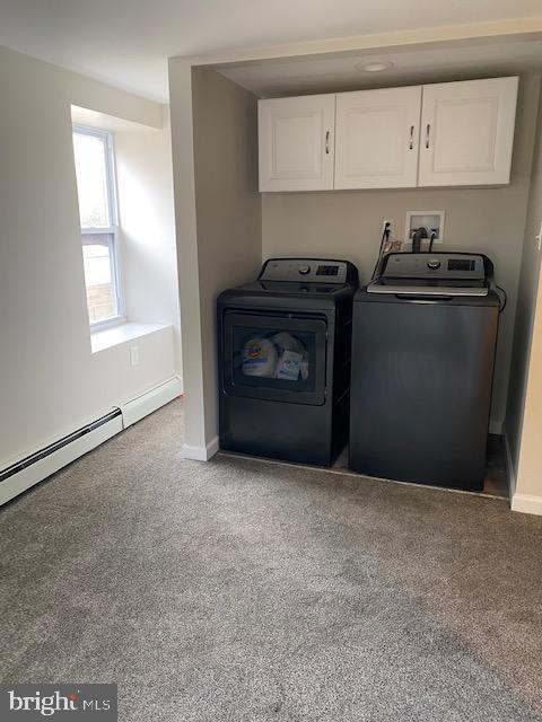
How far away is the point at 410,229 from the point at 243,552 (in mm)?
2116

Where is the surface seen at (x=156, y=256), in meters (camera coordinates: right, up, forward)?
(-0.82, 0.74, 3.94)

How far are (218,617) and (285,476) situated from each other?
1.07m

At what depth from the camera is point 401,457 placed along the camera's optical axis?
2770mm

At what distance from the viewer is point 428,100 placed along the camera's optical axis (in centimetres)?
272

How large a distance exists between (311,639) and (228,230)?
2128mm

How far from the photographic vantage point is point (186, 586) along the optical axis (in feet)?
6.63

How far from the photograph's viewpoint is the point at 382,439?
110 inches

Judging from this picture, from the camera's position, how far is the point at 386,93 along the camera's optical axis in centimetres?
279

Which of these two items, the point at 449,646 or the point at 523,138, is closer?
the point at 449,646

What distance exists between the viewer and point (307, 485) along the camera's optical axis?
9.11 feet

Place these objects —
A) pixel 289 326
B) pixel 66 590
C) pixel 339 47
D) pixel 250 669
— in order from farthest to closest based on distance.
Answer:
pixel 289 326 > pixel 339 47 > pixel 66 590 > pixel 250 669

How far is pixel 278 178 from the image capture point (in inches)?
122

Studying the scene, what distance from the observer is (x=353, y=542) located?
2.29 metres

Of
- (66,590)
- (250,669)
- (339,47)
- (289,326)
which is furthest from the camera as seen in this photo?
(289,326)

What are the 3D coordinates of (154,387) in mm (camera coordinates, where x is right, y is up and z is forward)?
(-825, -187, 3906)

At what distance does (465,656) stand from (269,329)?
176cm

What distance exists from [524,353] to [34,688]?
93.7 inches

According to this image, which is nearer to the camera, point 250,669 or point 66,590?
point 250,669

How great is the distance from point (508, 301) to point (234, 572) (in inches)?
87.0

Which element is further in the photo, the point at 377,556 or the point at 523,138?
the point at 523,138

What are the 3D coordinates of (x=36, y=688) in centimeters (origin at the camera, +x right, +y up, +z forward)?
(-67, -94, 159)

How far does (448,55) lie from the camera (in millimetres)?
2516
